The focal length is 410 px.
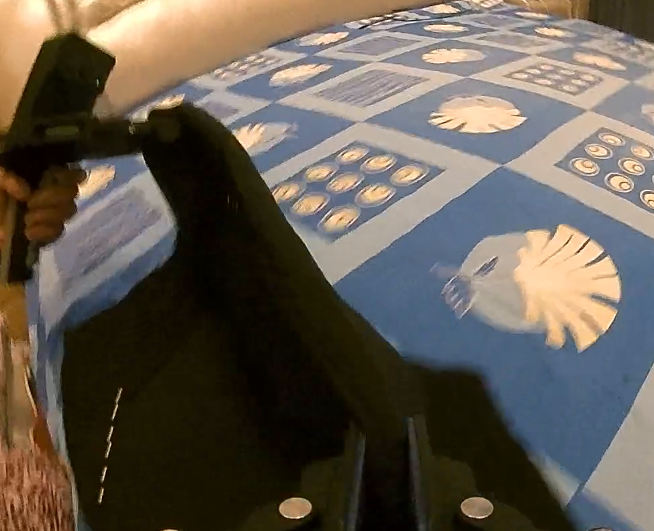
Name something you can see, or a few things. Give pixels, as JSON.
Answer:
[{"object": "black pants", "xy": [253, 294]}]

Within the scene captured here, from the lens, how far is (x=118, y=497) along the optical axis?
0.219 meters

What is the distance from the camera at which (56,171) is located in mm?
289

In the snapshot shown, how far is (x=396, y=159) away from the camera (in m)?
0.464

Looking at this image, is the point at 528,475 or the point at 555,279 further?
the point at 555,279

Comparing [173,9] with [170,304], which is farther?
[173,9]

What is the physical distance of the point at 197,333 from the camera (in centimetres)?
30.3

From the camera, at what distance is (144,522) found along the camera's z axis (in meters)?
0.204

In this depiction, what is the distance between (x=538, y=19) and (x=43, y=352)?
1536mm

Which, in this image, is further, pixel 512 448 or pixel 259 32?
pixel 259 32

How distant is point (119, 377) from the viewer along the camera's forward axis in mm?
292

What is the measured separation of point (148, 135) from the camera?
0.898 ft

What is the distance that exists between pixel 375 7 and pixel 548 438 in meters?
1.403

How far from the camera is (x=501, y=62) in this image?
70.1 cm

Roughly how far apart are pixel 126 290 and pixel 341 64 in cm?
65.6

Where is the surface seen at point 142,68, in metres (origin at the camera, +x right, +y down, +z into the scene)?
(-0.486, -0.517, 0.907)

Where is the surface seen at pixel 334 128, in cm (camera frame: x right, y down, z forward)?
(0.6, -19.4, 56.2)

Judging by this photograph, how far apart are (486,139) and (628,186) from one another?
0.180 m
